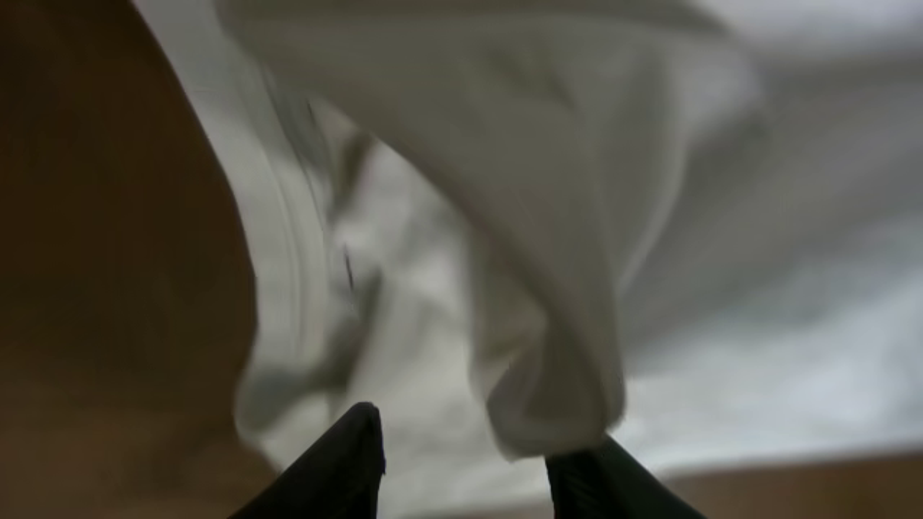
<question>Which gripper-frame move puts the fingers right at the white cloth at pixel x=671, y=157?
(A) left by 5.6 cm, then up by 4.2 cm, then forward by 5.3 cm (B) left by 5.6 cm, then down by 4.2 cm, then forward by 5.3 cm (C) right by 5.6 cm, then up by 4.2 cm, then forward by 5.3 cm (D) right by 5.6 cm, then down by 4.2 cm, then forward by 5.3 cm</question>
<answer>(C)</answer>
